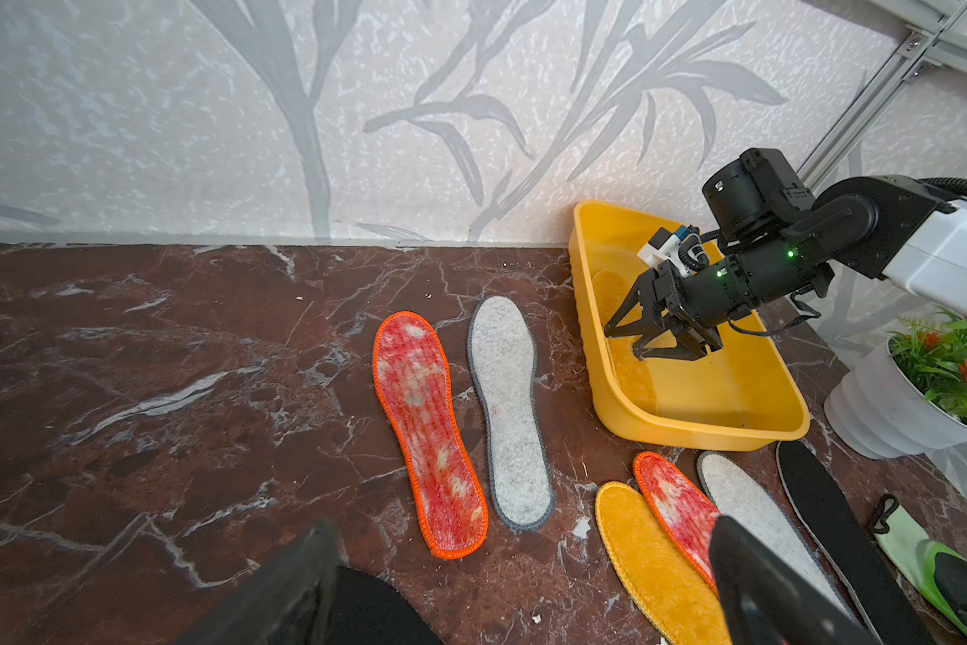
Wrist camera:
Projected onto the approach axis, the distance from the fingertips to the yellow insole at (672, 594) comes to 0.124 m.
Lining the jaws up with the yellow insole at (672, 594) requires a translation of 0.126 m to the right and 0.246 m down.
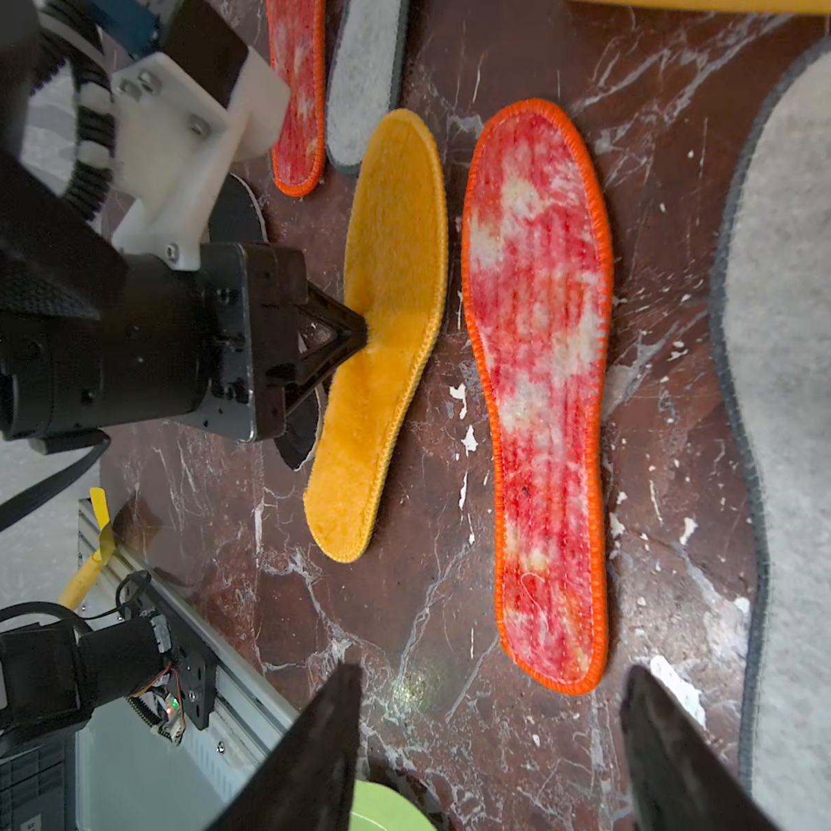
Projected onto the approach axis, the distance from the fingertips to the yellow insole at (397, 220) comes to 0.200 m.
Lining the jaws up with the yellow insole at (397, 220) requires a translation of 0.048 m to the left and 0.065 m up.
